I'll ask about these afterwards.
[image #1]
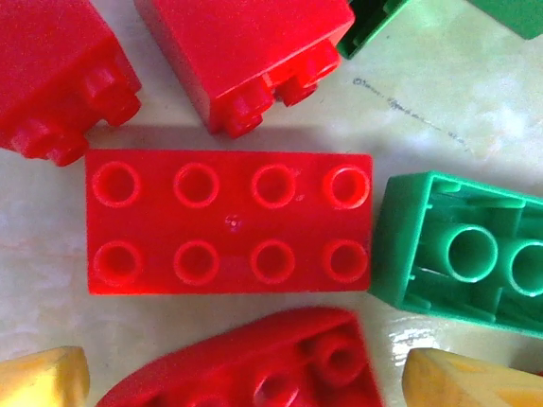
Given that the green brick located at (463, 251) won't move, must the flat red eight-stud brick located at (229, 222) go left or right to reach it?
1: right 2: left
1
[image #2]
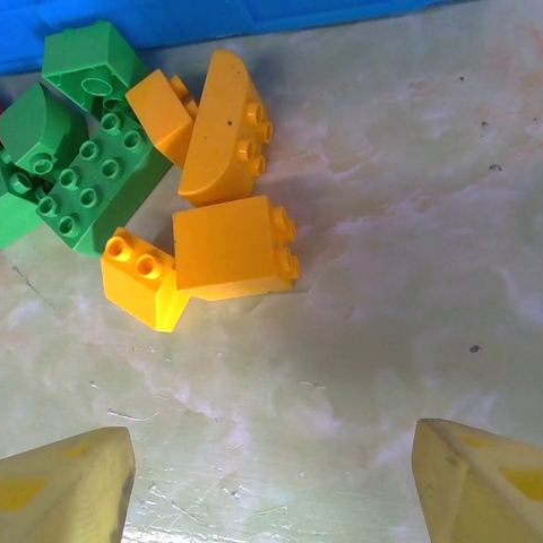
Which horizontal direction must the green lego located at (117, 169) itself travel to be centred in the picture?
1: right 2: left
1
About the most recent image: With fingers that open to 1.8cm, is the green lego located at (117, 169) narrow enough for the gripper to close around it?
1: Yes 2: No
2
